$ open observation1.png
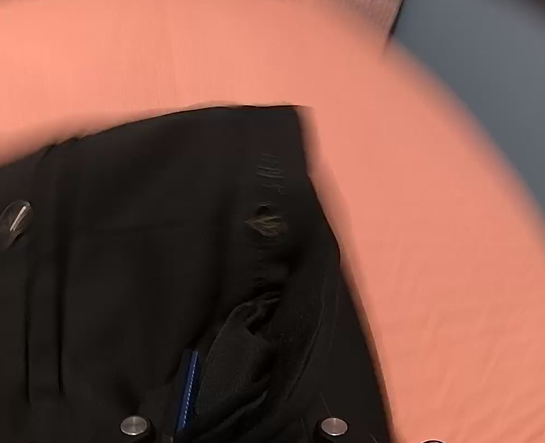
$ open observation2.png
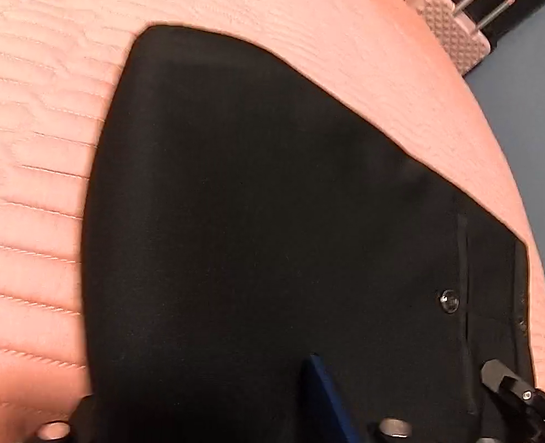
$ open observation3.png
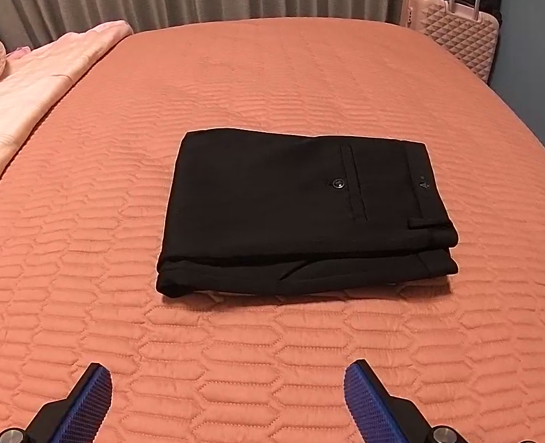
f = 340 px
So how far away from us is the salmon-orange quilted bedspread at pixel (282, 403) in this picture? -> 243 millimeters.
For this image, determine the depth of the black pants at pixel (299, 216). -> 363 millimeters.
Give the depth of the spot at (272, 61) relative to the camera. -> 740 millimeters.
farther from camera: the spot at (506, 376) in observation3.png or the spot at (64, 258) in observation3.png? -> The spot at (64, 258) in observation3.png.
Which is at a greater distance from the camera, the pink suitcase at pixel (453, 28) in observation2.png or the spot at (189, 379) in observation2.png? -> The pink suitcase at pixel (453, 28) in observation2.png.
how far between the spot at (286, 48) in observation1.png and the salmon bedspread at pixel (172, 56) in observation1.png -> 176 millimeters.
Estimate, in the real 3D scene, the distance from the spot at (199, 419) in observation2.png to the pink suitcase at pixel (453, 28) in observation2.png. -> 1464 millimeters.
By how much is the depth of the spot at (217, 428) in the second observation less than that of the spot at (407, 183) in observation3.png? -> 306 millimeters.
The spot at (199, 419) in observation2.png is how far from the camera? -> 84 millimeters.
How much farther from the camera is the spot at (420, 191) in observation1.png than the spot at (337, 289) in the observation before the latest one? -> 180 millimeters.
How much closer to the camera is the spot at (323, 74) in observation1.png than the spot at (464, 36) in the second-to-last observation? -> 631 millimeters.
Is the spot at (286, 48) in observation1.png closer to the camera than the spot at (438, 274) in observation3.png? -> No.
